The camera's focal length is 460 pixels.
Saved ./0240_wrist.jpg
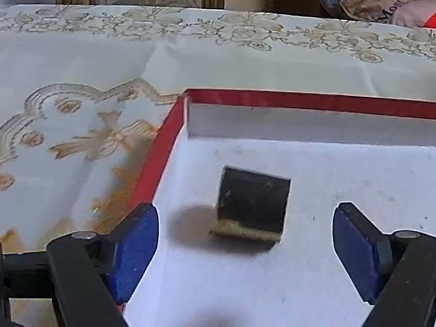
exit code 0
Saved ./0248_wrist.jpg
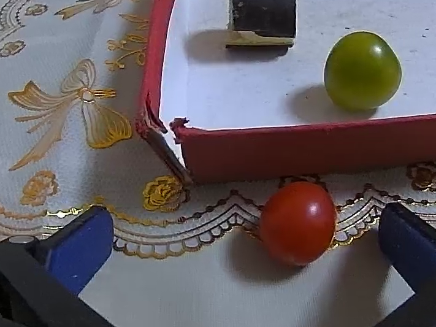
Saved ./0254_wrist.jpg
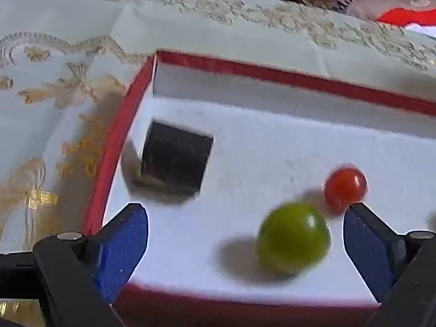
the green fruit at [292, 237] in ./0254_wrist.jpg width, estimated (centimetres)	3.6
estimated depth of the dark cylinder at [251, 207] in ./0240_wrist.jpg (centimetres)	21.3
